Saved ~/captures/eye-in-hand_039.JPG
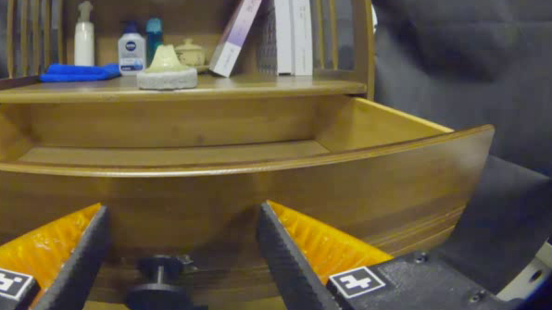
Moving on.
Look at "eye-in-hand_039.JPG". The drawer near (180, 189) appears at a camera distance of 14.4 cm.
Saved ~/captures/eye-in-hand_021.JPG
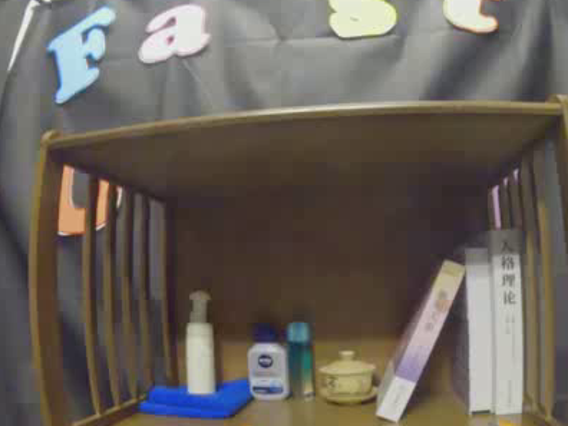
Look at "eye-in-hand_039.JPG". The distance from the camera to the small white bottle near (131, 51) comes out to 53.8 cm.
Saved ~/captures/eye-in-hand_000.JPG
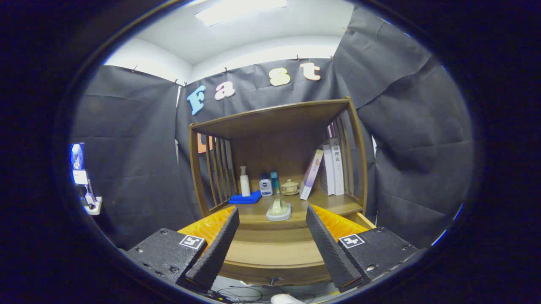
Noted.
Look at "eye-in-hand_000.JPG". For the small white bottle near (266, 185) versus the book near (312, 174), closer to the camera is the book.
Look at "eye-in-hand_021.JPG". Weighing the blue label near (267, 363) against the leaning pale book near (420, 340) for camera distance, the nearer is the leaning pale book.
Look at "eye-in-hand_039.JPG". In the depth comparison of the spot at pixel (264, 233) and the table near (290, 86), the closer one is the spot at pixel (264, 233).
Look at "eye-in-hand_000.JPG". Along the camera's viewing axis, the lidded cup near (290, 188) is 62.4 cm out.
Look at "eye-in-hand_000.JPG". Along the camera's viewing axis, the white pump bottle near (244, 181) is 68.5 cm out.
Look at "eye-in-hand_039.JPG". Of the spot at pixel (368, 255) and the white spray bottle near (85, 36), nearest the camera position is the spot at pixel (368, 255).
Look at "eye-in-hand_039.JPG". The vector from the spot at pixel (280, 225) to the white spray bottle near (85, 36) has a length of 61.7 cm.
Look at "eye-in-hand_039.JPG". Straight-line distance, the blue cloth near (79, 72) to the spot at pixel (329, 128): 45.4 cm.
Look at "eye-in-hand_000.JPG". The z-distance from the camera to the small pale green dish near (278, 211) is 37.1 cm.
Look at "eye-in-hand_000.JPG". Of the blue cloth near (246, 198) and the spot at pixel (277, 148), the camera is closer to the blue cloth near (246, 198).
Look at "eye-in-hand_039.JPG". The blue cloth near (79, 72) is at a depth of 43.5 cm.
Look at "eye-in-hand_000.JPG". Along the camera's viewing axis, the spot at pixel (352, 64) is 76.5 cm out.
